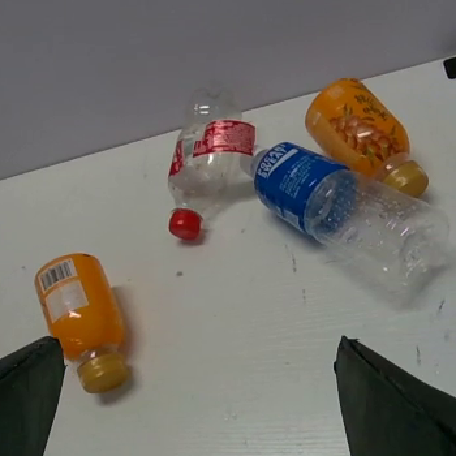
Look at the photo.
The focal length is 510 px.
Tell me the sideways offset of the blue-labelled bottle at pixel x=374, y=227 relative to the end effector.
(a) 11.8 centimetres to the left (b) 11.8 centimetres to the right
(b)
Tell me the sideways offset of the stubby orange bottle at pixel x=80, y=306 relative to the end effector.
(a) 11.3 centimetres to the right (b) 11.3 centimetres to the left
(b)
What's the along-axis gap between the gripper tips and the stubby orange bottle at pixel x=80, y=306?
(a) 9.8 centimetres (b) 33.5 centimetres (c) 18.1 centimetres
(c)
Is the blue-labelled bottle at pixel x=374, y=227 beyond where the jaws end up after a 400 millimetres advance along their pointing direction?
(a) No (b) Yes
(a)
